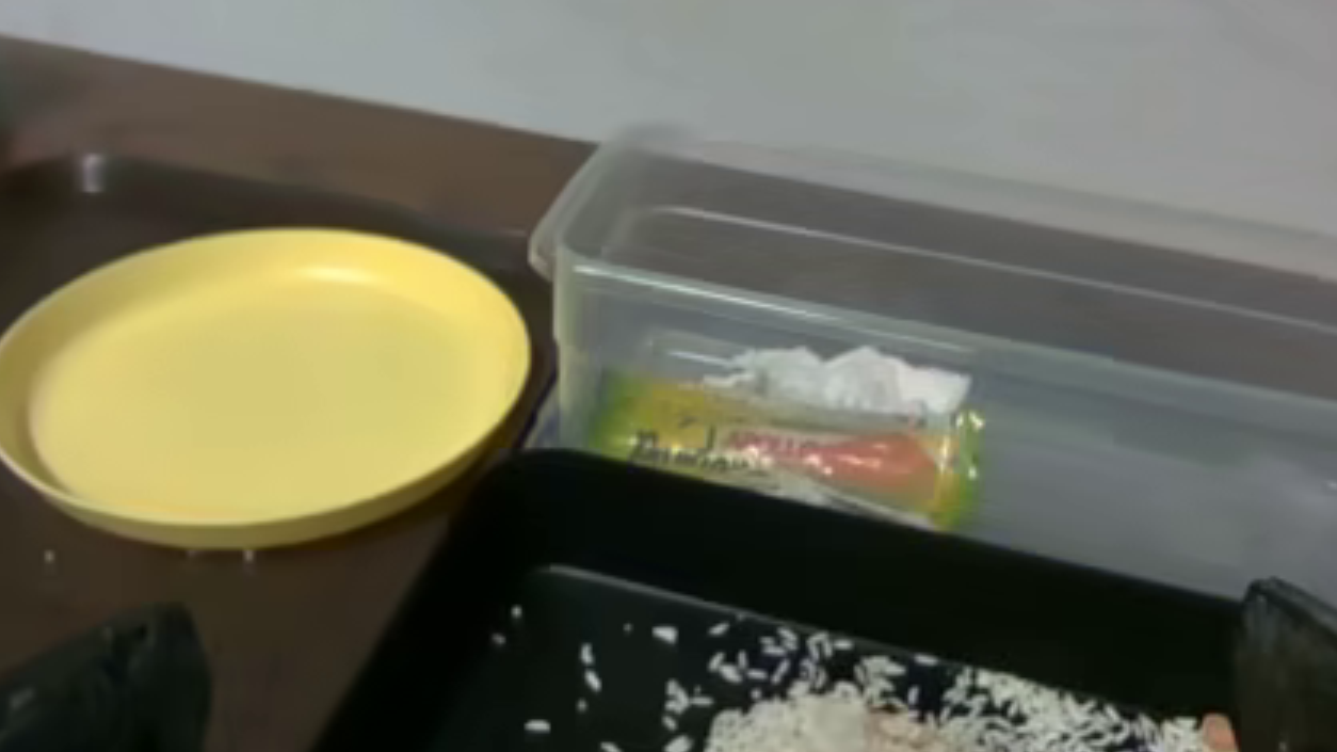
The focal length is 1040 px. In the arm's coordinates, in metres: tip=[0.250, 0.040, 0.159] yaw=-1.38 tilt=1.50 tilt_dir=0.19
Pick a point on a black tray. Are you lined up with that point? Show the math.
Black tray: pixel (599, 545)
Going straight down, the gripper lands: below the image
Error right in the image ≈ -0.019 m
Error up in the image ≈ 0.180 m
Image right, in the arm's axes = (cos(yaw), sin(yaw)) = (cos(-1.38), sin(-1.38)) = (0.190, -0.982)
Image up, in the arm's axes = (-sin(yaw), cos(yaw)) = (0.982, 0.190)
Move = error right × image right + error up × image up = -0.019 × (0.190, -0.982) + 0.180 × (0.982, 0.190) = (0.173, 0.053) m
New position = tip + move = (0.250, 0.040) + (0.173, 0.053) = (0.423, 0.093) m
Length of the move = √(0.173² + 0.053²) = 0.181 m
Lined up (within 0.02 m)? 0.181 ≥ 0.02, so no
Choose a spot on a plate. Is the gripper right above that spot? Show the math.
Plate: pixel (251, 385)
Going straight down, the gripper lands: below the image
Error right in the image ≈ -0.156 m
Error up in the image ≈ 0.256 m
Image right, in the arm's axes = (cos(yaw), sin(yaw)) = (cos(-1.38), sin(-1.38)) = (0.190, -0.982)
Image up, in the arm's axes = (-sin(yaw), cos(yaw)) = (0.982, 0.190)
Move = error right × image right + error up × image up = -0.156 × (0.190, -0.982) + 0.256 × (0.982, 0.190) = (0.222, 0.202) m
New position = tip + move = (0.250, 0.040) + (0.222, 0.202) = (0.472, 0.242) m
Length of the move = √(0.222² + 0.202²) = 0.300 m
Lined up (within 0.02 m)? 0.300 ≥ 0.02, so no
